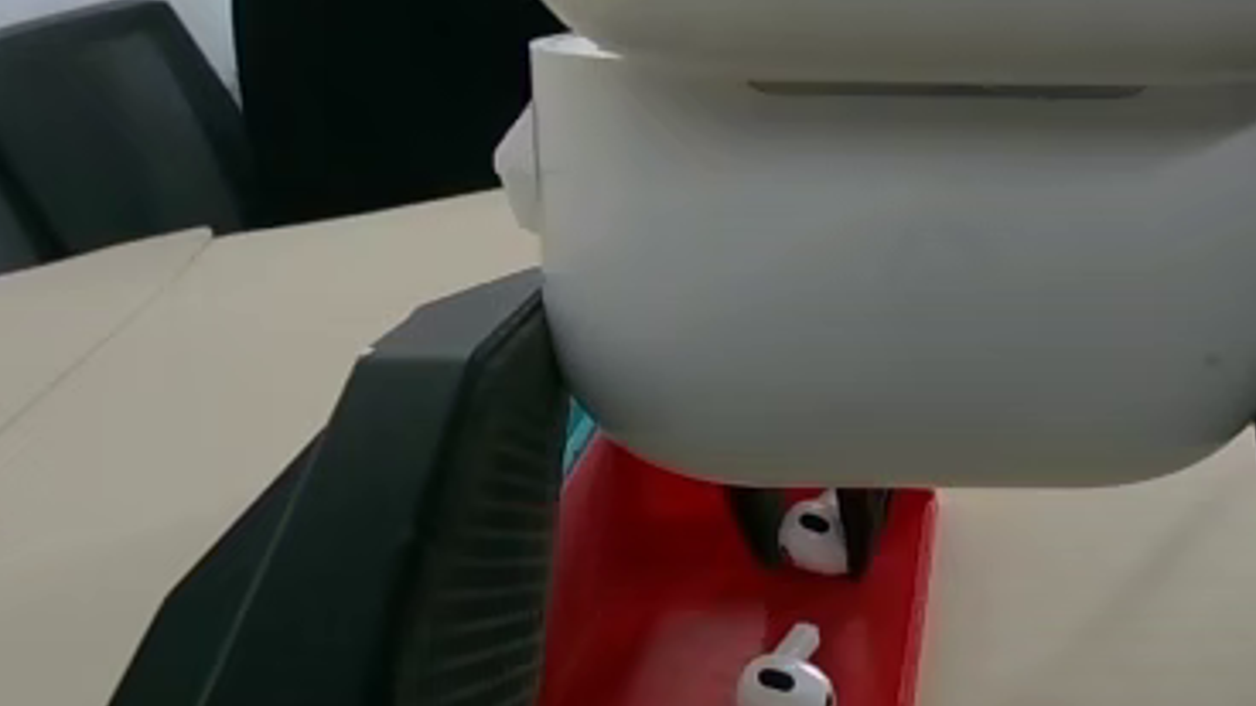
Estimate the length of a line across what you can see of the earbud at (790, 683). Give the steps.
Physical span ≈ 1.9 cm
Edge pixels: (738, 683), (831, 683)
Span in the image = 831 - 738 = 93 px
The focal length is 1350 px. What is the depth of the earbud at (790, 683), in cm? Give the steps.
Depth = focal length · physical span / span in the image = 1350 · 1.9 / 93 = 27.6 cm
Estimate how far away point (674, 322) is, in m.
0.086
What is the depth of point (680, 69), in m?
0.080
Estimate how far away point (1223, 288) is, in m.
0.083
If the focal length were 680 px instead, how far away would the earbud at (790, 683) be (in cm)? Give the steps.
Depth = focal length · physical span / span in the image = 680 · 1.9 / 93 = 13.9 cm
